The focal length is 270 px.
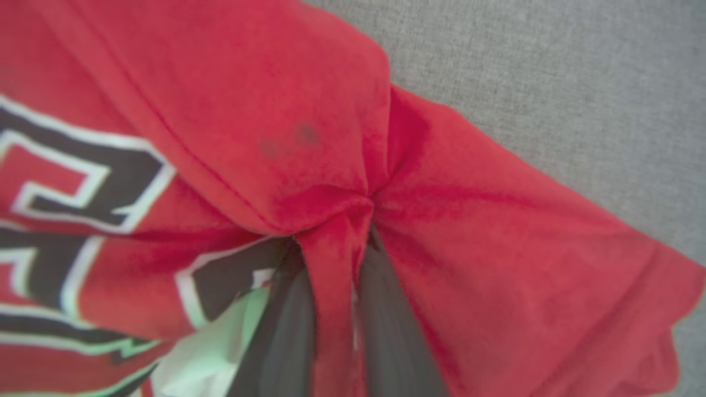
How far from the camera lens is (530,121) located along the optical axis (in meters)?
0.09

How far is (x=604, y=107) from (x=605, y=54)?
0.02 metres

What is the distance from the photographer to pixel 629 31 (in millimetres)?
93

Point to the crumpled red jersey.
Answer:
(496, 248)

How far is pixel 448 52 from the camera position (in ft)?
0.30

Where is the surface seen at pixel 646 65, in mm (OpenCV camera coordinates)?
(109, -47, 93)

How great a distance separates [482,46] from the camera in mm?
92

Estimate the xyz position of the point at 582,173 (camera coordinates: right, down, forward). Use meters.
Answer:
(0.083, -0.006, 0.095)

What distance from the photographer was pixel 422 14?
0.09 meters

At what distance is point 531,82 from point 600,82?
27 mm

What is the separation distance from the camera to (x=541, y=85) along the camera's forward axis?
0.09 meters

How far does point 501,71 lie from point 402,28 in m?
0.04

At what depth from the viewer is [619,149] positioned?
9.4 centimetres

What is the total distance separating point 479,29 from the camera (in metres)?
0.09
